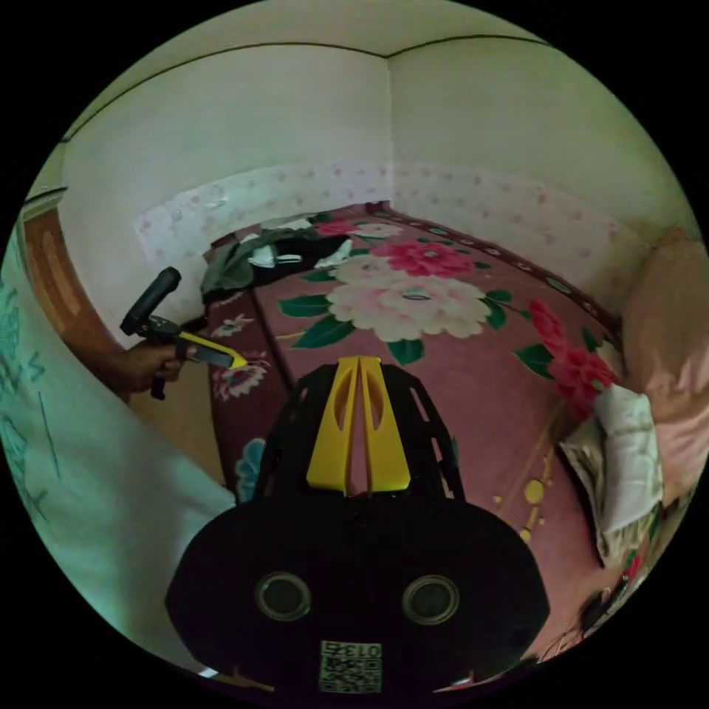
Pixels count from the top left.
Need depth of the pink bedspread @ [473, 384] from the camera. Answer in a sentence. Write "NOT_FOUND" for anything that's not in the picture.
Answer:
Along the camera's viewing axis, the pink bedspread @ [473, 384] is 55.0 centimeters out.
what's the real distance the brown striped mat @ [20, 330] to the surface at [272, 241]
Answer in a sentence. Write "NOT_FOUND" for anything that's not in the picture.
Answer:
NOT_FOUND
Now determine: the surface at [417, 336] or the surface at [264, 278], which is farther from the camera? Answer in a sentence.
Answer:
In terms of distance to the camera, between the surface at [417, 336] and the surface at [264, 278] the larger belongs to the surface at [264, 278].
